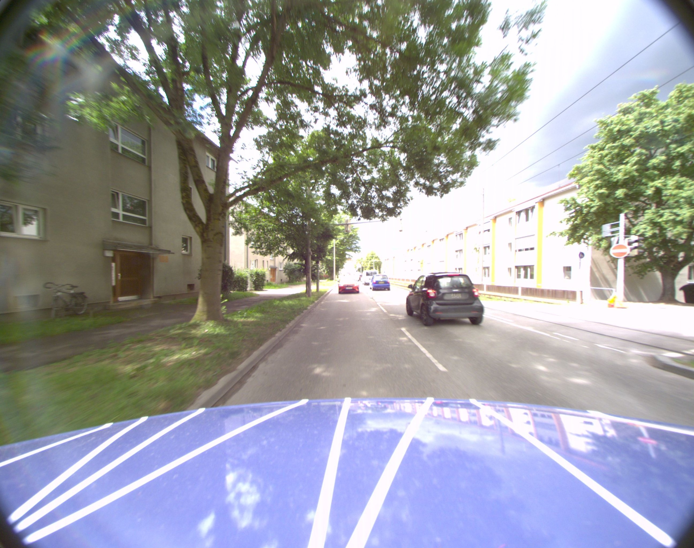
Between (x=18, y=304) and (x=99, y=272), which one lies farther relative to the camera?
(x=99, y=272)

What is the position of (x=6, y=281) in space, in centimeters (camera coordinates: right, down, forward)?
(-949, 12, 677)

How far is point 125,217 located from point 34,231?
2559 mm

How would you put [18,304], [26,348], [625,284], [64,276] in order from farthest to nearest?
[625,284]
[64,276]
[18,304]
[26,348]

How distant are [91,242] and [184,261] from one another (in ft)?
14.3

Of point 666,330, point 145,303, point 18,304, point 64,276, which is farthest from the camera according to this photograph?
point 145,303

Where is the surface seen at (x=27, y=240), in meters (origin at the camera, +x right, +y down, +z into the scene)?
(-9.58, -1.07, 7.28)

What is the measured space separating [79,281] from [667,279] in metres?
28.3

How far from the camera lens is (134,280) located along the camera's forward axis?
429 inches

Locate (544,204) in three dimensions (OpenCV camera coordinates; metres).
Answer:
(16.63, -6.18, 20.68)

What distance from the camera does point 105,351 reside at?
15.2 ft

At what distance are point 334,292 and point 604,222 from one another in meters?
18.8

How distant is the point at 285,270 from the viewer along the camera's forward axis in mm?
35220

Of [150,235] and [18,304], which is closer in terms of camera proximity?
[18,304]

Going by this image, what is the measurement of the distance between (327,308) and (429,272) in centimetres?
4088

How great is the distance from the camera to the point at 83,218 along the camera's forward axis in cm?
854

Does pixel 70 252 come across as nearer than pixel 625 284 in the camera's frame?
Yes

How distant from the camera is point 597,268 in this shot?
16.8m

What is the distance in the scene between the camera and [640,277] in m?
16.8

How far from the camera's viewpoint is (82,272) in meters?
8.52

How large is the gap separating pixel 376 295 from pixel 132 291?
13577mm

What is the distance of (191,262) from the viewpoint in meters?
13.6

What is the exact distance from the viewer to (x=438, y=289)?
655 cm
